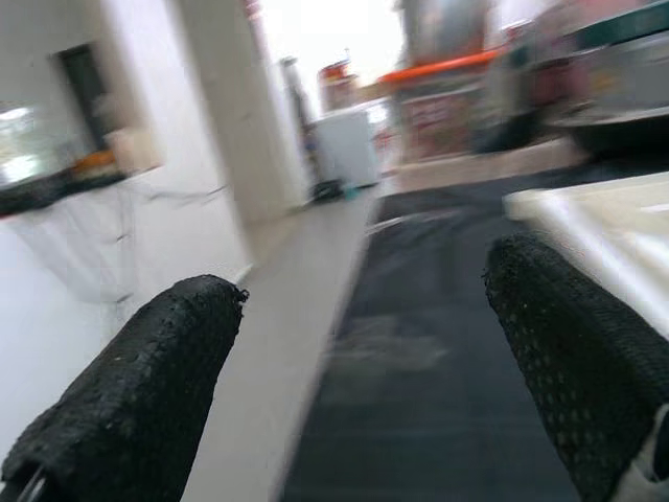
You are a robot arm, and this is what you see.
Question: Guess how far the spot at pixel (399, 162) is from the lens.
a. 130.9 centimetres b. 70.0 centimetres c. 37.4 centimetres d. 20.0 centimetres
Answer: a

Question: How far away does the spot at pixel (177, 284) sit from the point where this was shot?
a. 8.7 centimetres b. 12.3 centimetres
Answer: a

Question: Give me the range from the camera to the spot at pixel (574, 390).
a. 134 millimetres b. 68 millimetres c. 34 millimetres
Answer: b

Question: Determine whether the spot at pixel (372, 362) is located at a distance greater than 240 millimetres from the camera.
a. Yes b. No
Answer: a

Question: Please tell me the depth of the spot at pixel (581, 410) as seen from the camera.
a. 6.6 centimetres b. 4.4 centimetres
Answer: a

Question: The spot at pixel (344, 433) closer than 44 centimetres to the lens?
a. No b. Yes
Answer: b

